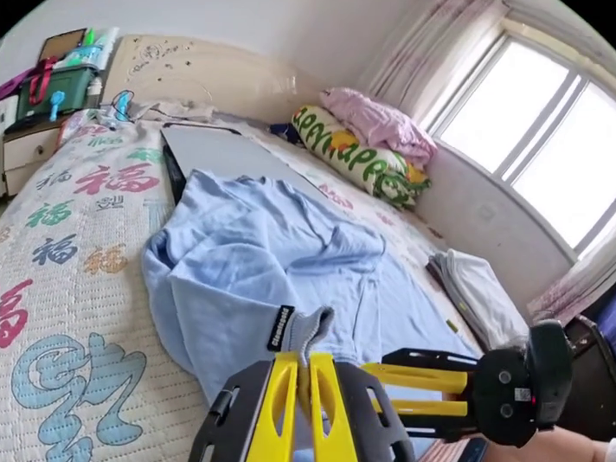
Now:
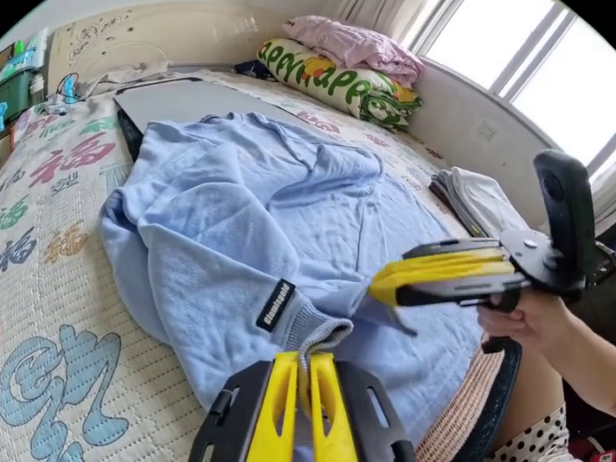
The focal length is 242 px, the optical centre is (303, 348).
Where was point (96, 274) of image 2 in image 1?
[132, 297]
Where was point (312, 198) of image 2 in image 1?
[323, 270]
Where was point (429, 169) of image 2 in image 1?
[428, 248]
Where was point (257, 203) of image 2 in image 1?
[279, 268]
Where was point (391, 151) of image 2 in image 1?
[396, 230]
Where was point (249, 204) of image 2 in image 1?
[273, 268]
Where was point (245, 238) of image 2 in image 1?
[267, 294]
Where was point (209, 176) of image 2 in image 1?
[243, 237]
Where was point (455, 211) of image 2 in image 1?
[446, 289]
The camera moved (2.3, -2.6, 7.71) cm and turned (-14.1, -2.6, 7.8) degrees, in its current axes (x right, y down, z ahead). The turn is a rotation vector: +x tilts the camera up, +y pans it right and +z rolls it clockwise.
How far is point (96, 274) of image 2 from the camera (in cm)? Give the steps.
Match in image 1: (132, 297)
Lens distortion: too large to triangulate
Estimated depth ≈ 34.3 cm
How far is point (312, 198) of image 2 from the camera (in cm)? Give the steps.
Match in image 1: (323, 270)
Lens distortion: too large to triangulate
Estimated depth ≈ 54.7 cm
